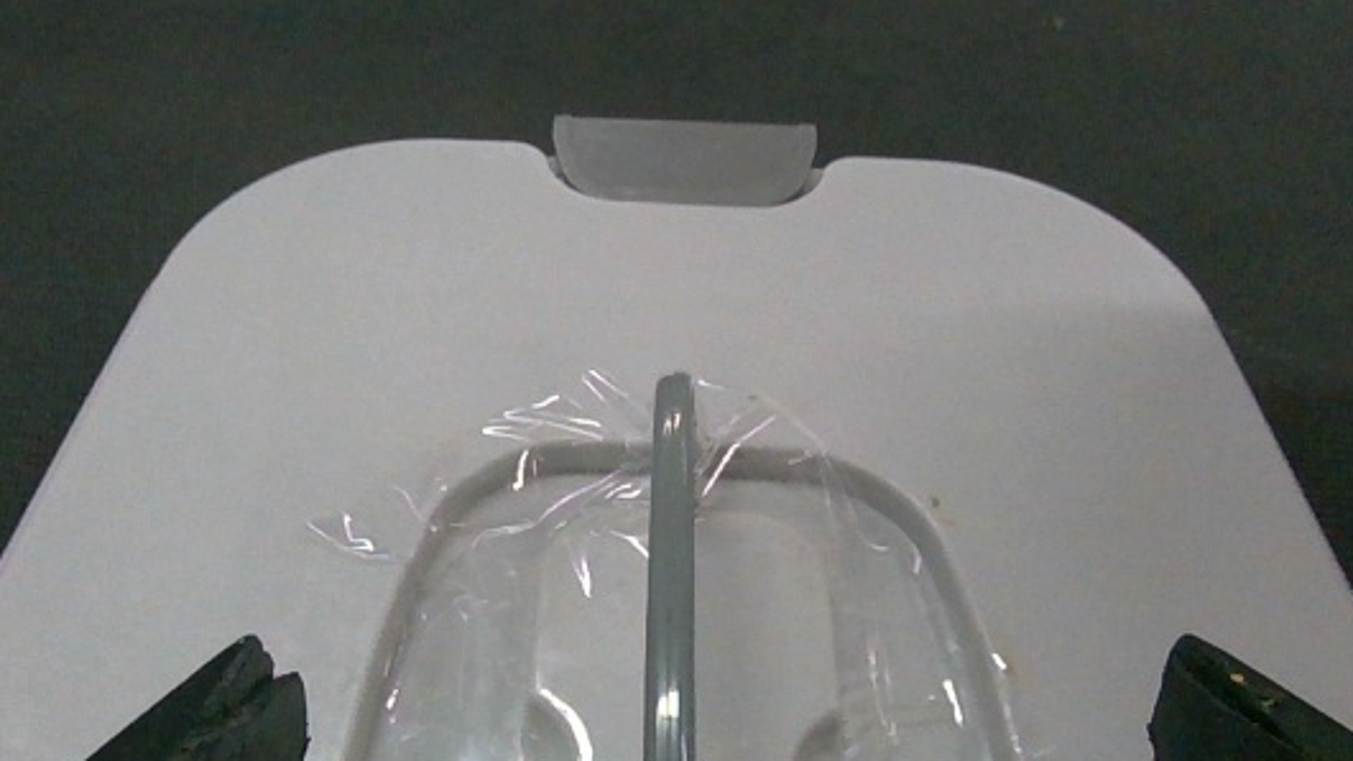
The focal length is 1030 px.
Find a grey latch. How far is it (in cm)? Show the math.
Location: (619, 159)
Edges: (558, 157), (811, 167)
Size in the image = √((811 − 558)² + (167 − 157)²) = 253 px
Actual size ≈ 5.8 cm
Depth = focal length × actual size / size in the image = 1030 × 5.8 / 253 = 23.6 cm
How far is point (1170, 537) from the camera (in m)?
0.18
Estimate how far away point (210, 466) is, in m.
0.18
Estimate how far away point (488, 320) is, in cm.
20.5
